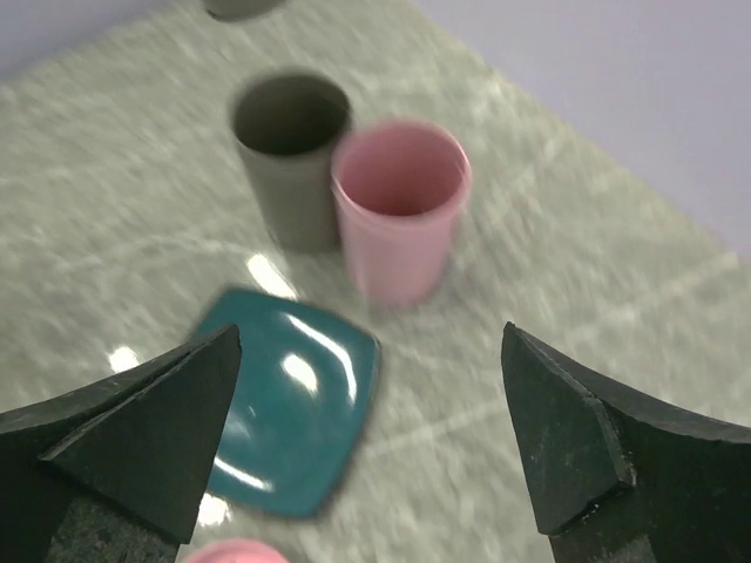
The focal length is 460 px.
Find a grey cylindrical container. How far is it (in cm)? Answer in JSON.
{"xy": [290, 117], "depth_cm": 44.1}
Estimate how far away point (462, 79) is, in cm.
62.1
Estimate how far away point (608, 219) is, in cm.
53.1
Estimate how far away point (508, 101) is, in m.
0.605
